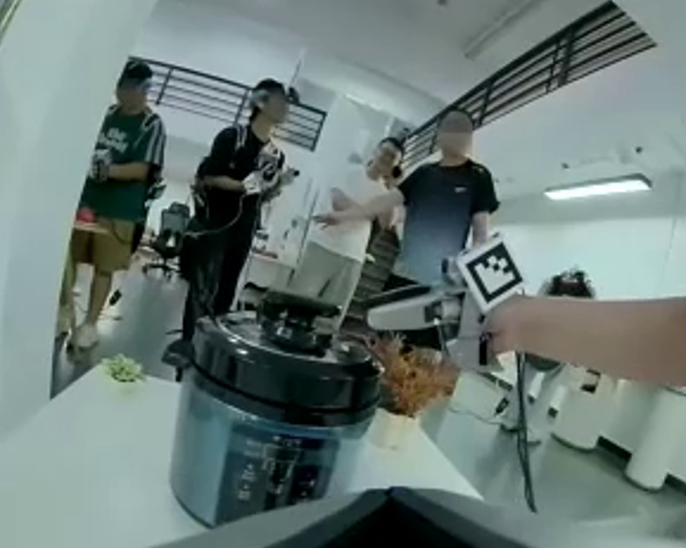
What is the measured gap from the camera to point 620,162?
9.283ft

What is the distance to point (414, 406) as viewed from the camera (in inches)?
27.89

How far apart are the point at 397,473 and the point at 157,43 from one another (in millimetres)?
7215

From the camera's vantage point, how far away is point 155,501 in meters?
0.377

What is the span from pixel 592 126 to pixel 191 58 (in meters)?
5.980

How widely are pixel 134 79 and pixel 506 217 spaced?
460.5 cm

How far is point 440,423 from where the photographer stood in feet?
7.988

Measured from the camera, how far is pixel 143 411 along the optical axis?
58.5 cm

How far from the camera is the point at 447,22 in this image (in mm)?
5240

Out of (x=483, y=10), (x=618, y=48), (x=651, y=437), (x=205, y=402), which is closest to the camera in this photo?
(x=205, y=402)

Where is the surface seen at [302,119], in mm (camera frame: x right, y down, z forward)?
(-704, -2641, 5987)

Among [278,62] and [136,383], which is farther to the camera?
[278,62]

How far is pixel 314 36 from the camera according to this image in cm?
546.7

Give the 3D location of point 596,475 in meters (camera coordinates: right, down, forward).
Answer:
(1.773, 1.384, 1.903)

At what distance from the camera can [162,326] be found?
9.335 ft

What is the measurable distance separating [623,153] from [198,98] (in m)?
6.143

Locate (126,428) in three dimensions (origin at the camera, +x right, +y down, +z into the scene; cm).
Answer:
(-36.2, 24.4, 51.5)

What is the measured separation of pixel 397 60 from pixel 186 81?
354.1 centimetres

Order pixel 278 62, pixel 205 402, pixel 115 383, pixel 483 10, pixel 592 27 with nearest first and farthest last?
1. pixel 205 402
2. pixel 115 383
3. pixel 592 27
4. pixel 483 10
5. pixel 278 62

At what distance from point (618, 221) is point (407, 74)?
4246 millimetres

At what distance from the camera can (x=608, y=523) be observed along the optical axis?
1.324 metres

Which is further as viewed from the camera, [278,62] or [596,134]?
[278,62]
